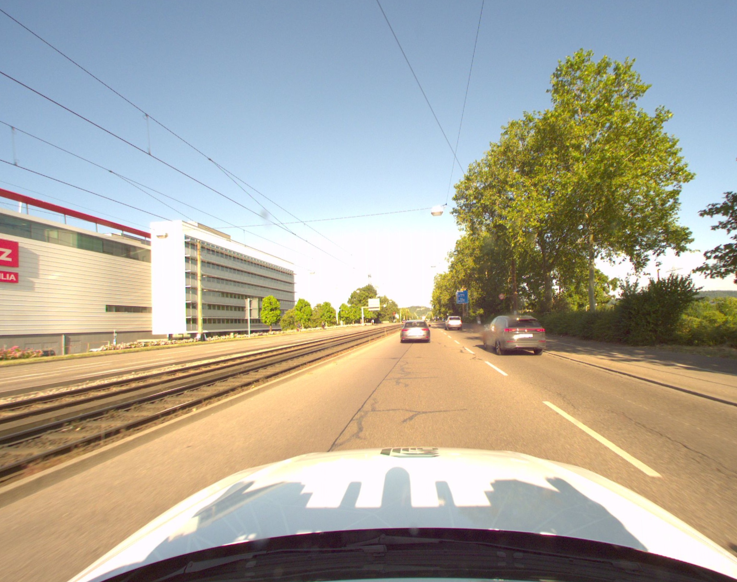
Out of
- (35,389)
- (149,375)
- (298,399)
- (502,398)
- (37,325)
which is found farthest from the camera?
(37,325)

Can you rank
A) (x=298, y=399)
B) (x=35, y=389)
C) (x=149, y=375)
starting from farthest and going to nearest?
1. (x=149, y=375)
2. (x=35, y=389)
3. (x=298, y=399)

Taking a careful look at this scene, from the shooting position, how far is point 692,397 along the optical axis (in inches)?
240

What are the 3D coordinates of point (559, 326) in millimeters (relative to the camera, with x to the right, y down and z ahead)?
(13437, 2445, 23206)

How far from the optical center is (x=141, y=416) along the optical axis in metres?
7.54

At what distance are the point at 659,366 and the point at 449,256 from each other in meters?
46.4

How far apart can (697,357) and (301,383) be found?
1271 cm

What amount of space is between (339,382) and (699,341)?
15300mm

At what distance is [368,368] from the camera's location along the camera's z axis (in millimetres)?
10600

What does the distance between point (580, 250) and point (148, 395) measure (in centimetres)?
2801

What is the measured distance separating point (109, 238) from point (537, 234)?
92729 millimetres

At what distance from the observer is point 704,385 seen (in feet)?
22.0

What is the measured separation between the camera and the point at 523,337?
12.4 metres

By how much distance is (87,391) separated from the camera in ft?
34.9

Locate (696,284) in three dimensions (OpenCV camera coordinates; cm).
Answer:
(1387, -29, 1347)

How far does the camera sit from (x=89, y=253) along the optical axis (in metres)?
81.8

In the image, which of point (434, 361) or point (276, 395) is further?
point (434, 361)

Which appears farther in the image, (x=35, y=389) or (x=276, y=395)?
(x=35, y=389)

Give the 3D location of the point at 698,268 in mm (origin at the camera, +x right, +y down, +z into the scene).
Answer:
(10294, -702, 9986)

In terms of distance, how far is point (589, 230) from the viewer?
21.1 meters

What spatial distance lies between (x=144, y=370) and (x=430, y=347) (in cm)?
1240

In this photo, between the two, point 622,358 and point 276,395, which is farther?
point 622,358

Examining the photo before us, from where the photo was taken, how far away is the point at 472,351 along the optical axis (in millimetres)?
15553
